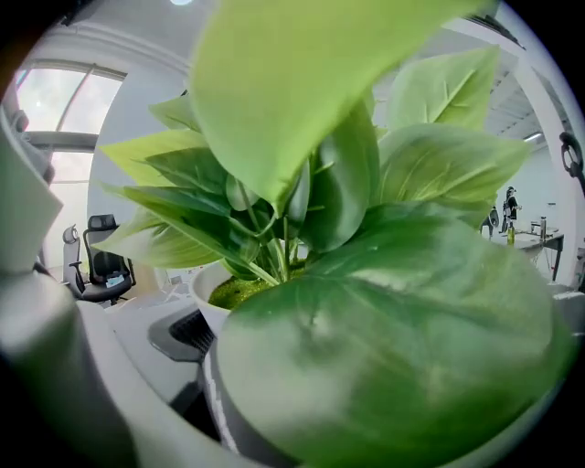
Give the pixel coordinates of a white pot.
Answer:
(213, 294)

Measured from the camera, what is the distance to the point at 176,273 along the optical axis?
6.537 feet
